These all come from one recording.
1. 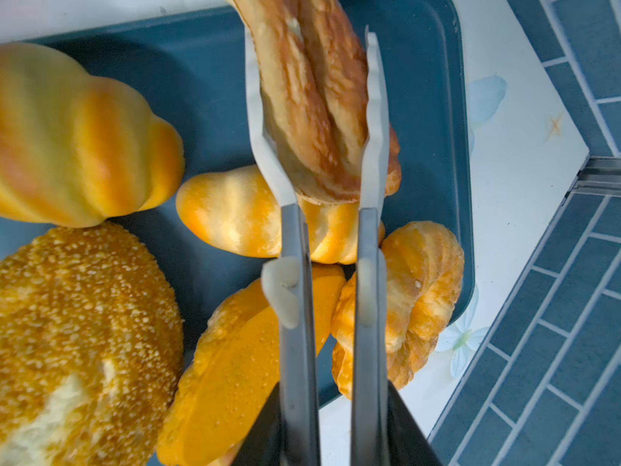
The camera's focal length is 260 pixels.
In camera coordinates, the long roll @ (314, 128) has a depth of 4 inches.
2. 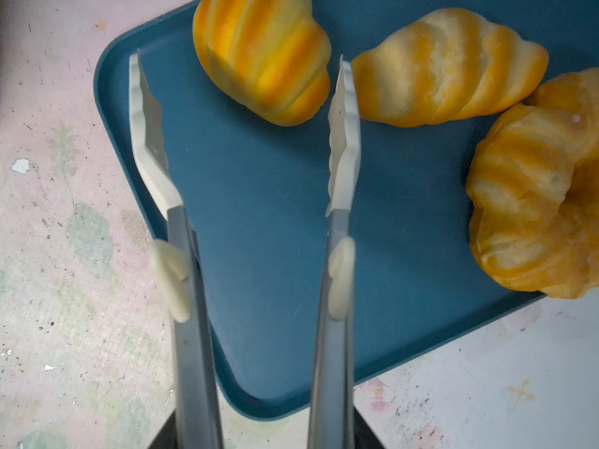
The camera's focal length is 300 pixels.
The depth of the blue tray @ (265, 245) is 8 inches.
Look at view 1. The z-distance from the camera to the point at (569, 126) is 11 inches.
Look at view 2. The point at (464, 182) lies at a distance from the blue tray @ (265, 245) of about 6 inches.
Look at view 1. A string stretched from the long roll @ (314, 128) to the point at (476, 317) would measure 12 inches.
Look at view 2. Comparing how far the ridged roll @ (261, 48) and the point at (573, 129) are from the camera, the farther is the point at (573, 129).
